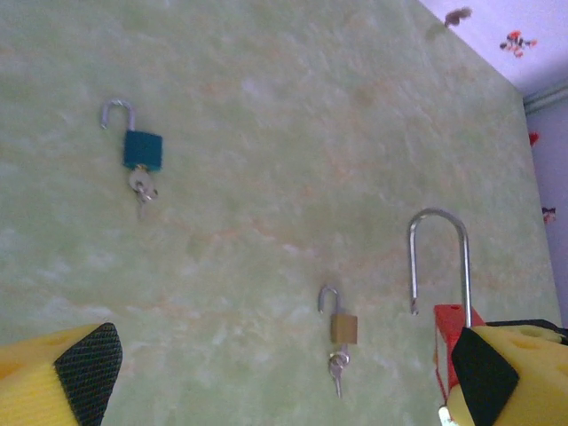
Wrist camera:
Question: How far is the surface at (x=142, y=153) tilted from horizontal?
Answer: ~2 deg

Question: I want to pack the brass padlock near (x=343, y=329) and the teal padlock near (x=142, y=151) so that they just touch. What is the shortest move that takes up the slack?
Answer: ~15.9cm

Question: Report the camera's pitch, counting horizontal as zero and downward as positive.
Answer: ~53 deg

